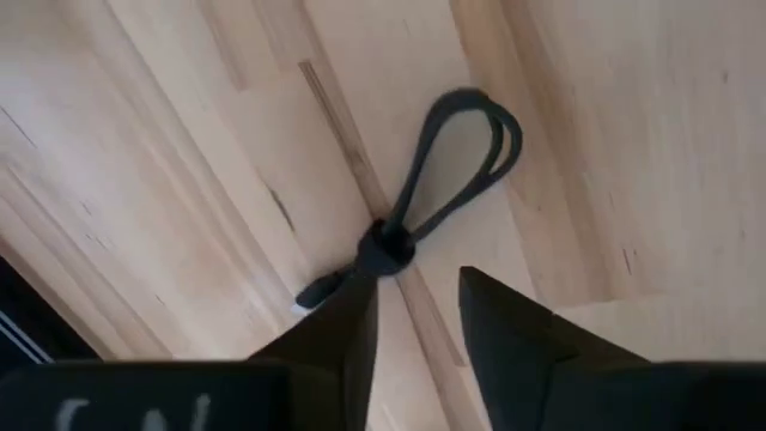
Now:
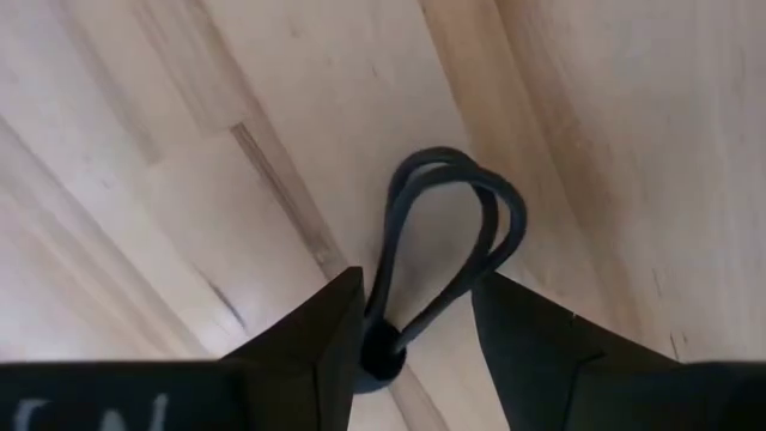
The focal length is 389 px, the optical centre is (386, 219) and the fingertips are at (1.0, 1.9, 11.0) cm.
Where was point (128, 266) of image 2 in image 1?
[210, 173]
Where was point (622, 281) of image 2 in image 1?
[585, 200]
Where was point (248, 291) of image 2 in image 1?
[299, 197]
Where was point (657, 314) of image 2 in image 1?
[612, 229]
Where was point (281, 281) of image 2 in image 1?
[324, 192]
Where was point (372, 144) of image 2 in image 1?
[403, 82]
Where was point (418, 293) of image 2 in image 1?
[428, 207]
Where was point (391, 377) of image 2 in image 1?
[402, 266]
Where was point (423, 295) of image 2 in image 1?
[430, 203]
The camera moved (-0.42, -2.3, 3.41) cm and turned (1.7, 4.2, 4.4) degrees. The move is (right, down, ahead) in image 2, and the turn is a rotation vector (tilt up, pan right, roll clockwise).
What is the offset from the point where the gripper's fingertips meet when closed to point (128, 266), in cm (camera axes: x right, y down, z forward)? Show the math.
In image 1: (210, 173)
Lens distortion: small
Corrected for the turn = (210, 173) rotated by (-1.7, -4.2, -4.4) degrees = (172, 198)
Shift in y = 198 − 266 = -68 px
Pixels from centre = 198 − 219 = -21 px
Depth = (focal length × move down − pixels from centre × move ahead) ÷ shift = (389 × (-2.3) − (-21) × 3.41) ÷ (-68) = (-894.7 − (-71.61)) ÷ (-68) = -823.09 ÷ (-68) = 12.1 cm
Right of the camera = (x − centre x) × depth ÷ focal length = (128 − 386) × 12.1 ÷ 389 = -8.0 cm
Down from the camera = (y − centre y) × depth ÷ focal length = (266 − 219) × 12.1 ÷ 389 = 1.5 cm
Offset = (right, down, depth) − fingertips = (-8.0, 1.5, 12.1) − (1.0, 1.9, 11.0) = (-9.0, -0.4, 1.1) cm
Is that point where the fingertips would close? no
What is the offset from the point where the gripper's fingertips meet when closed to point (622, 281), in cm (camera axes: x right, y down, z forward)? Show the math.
In image 1: (585, 200)
Lens distortion: small
Corrected for the turn = (585, 200) rotated by (-1.7, -4.2, -4.4) degrees = (549, 198)
Shift in y = 198 − 281 = -83 px
Pixels from centre = 198 − 219 = -21 px
Depth = (focal length × move down − pixels from centre × move ahead) ÷ shift = (389 × (-2.3) − (-21) × 3.41) ÷ (-83) = (-894.7 − (-71.61)) ÷ (-83) = -823.09 ÷ (-83) = 9.9 cm
Right of the camera = (x − centre x) × depth ÷ focal length = (622 − 386) × 9.9 ÷ 389 = 6.0 cm
Down from the camera = (y − centre y) × depth ÷ focal length = (281 − 219) × 9.9 ÷ 389 = 1.6 cm
Offset = (right, down, depth) − fingertips = (6.0, 1.6, 9.9) − (1.0, 1.9, 11.0) = (5.0, -0.3, -1.1) cm
Is that point where the fingertips would close? no
